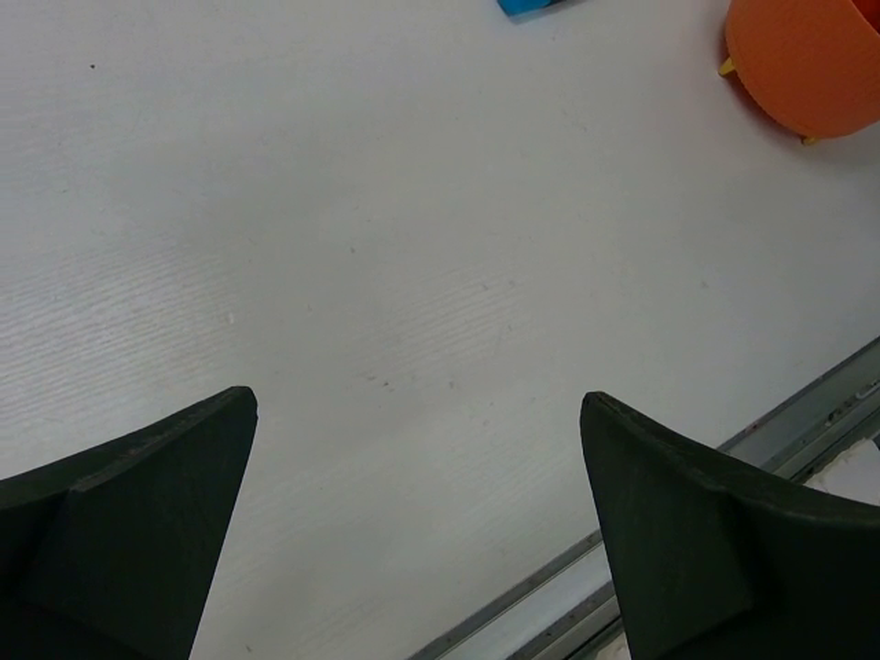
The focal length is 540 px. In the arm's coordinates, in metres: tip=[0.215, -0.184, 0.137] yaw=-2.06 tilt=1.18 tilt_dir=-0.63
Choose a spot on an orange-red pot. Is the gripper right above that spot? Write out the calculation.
Orange-red pot: at (805, 55)
Where the gripper would land: (342, 438)
Error right in the image: about 0.277 m
Error up in the image: about 0.250 m
Image right, in the arm's axes = (cos(yaw), sin(yaw)) = (cos(-2.06), sin(-2.06)) = (-0.470, -0.883)
Image up, in the arm's axes = (-sin(yaw), cos(yaw)) = (0.883, -0.470)
Move = error right * image right + error up * image up = 0.277 * (-0.470, -0.883) + 0.250 * (0.883, -0.470) = (0.091, -0.362) m
New position = tip + move = (0.215, -0.184) + (0.091, -0.362) = (0.306, -0.546) m
Length of the move = sqrt(0.091^2 + (-0.362)^2) = 0.373 m
Lined up (within 0.02 m)? 0.373 >= 0.02, so no
